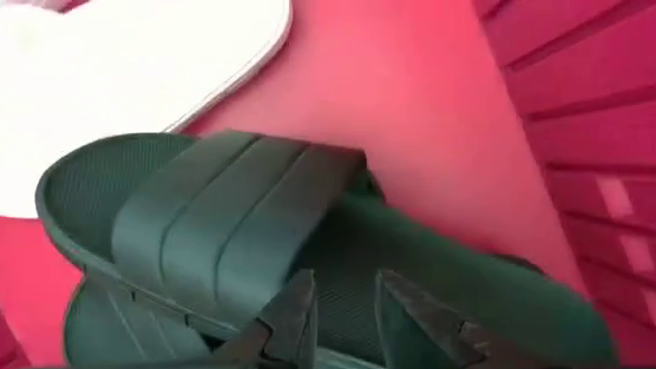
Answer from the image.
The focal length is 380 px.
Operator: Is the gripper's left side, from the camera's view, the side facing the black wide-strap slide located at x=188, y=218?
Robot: Yes.
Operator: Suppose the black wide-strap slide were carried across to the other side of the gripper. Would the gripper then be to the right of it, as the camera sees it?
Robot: No.
